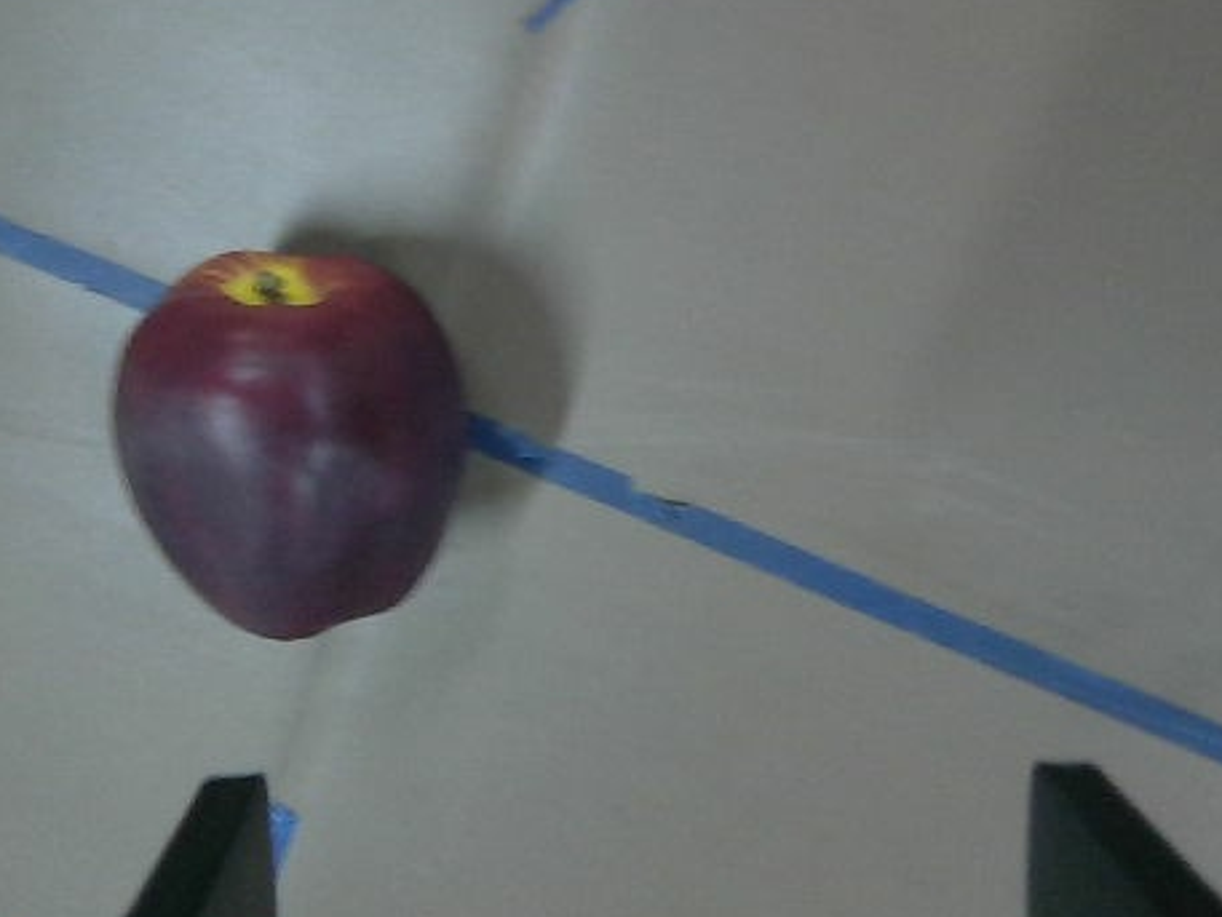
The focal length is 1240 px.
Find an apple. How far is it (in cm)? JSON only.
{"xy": [287, 405], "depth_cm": 25.8}
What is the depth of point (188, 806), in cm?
36.8
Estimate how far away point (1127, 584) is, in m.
0.294
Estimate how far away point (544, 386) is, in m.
0.307
